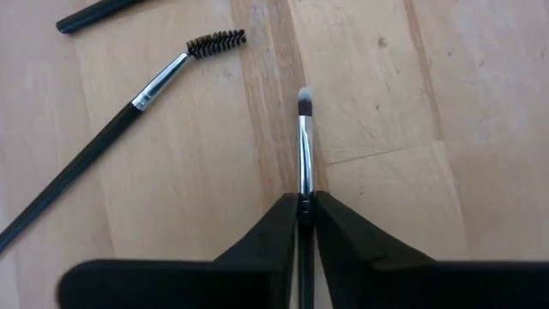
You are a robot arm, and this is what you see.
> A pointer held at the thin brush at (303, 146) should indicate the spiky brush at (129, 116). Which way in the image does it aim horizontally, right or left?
Left.
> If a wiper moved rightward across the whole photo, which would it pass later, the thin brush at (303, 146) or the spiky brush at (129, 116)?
The thin brush.
